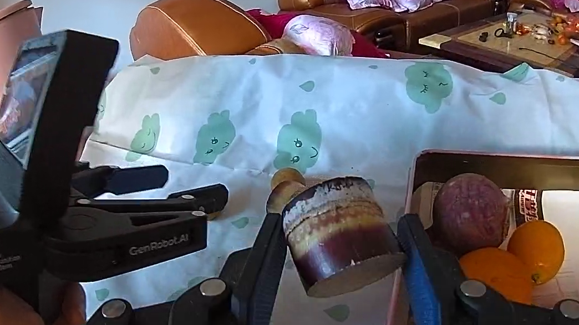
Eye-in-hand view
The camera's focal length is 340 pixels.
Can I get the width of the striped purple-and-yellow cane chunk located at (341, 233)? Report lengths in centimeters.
roughly 3.2 cm

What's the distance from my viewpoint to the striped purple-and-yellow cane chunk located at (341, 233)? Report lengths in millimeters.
roughly 97 mm

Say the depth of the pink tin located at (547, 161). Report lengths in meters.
roughly 0.203 m

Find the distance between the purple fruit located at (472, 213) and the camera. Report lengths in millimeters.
roughly 170 mm

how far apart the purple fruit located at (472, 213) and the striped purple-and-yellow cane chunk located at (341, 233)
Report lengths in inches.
roughly 4.0 in

